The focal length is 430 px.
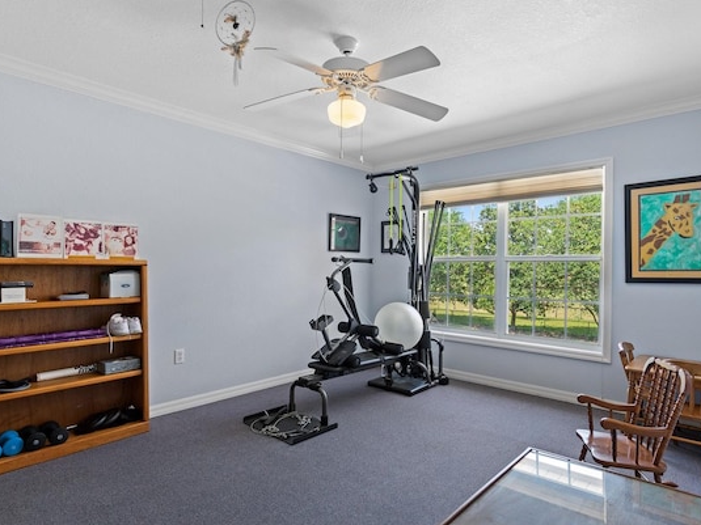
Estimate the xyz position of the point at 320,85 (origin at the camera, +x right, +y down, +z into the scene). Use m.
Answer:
(-0.23, -1.36, 3.27)

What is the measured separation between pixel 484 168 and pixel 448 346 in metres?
2.08

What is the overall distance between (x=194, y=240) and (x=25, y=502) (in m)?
2.21

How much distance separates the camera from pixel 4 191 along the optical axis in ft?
9.70

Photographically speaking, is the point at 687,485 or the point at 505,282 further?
the point at 505,282

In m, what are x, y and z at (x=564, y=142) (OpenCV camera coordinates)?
(2.09, -1.18, 4.12)

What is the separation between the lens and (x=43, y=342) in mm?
2947

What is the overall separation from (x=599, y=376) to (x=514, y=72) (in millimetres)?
2785

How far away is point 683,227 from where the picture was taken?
3.37 m

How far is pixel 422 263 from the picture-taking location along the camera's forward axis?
495cm

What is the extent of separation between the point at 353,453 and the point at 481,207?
3.11 meters

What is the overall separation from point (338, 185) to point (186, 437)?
3.30 metres

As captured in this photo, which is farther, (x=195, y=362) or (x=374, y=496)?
(x=195, y=362)

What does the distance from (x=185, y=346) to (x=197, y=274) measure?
2.16ft

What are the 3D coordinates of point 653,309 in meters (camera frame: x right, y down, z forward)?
(2.56, 0.40, 3.55)

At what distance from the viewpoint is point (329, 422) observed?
3.55m

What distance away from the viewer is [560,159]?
4.14 meters

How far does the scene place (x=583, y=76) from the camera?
9.91 ft

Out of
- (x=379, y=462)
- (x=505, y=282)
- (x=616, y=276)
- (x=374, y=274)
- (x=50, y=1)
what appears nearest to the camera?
(x=50, y=1)

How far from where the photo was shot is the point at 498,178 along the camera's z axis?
4.59 meters

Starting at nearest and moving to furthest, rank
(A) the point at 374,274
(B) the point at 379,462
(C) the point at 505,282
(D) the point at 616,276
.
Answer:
(B) the point at 379,462 → (D) the point at 616,276 → (C) the point at 505,282 → (A) the point at 374,274

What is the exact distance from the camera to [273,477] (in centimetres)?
264

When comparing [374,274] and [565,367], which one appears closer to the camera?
[565,367]
